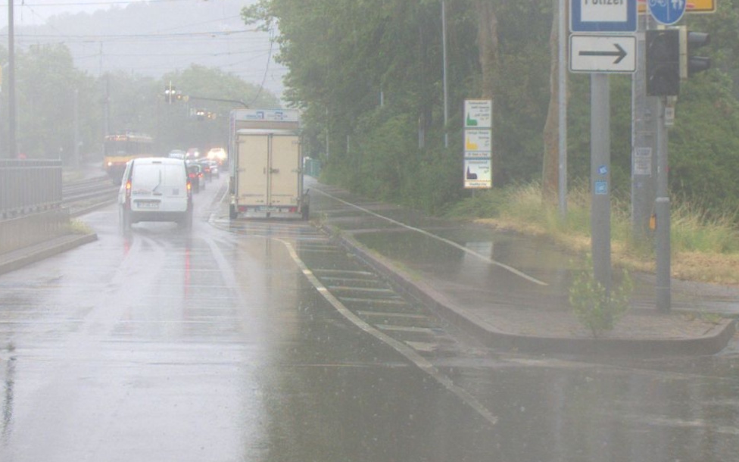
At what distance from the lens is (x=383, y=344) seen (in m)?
22.3

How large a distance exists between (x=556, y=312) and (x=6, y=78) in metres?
35.3

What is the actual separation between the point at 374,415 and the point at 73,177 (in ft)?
95.5

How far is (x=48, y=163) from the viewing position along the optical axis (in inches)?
1812

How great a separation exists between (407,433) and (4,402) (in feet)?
115

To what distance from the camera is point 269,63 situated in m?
22.3

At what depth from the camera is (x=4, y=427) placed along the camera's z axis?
56.4m

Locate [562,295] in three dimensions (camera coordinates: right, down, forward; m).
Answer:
(1.65, 0.55, 22.36)

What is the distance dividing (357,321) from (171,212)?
41765 millimetres

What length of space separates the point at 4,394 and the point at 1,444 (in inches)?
42.0

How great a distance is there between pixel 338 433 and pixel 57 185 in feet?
84.4

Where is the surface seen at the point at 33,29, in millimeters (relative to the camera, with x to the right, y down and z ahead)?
(-5942, -3544, 45672)

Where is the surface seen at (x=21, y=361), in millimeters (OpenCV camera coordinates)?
(-7625, 2846, 56586)

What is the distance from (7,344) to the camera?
5647 cm

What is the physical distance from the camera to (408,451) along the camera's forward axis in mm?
22256

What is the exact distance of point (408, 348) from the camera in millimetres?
22297

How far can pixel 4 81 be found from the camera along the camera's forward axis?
2207 inches

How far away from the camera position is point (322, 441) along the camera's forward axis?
22.2 metres
